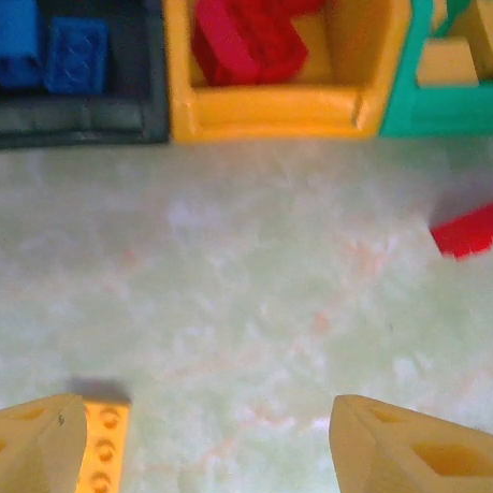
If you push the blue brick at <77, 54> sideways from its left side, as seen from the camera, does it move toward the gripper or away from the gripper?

toward the gripper

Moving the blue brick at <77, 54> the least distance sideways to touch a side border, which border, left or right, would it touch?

left

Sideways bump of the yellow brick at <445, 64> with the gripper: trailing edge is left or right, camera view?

left

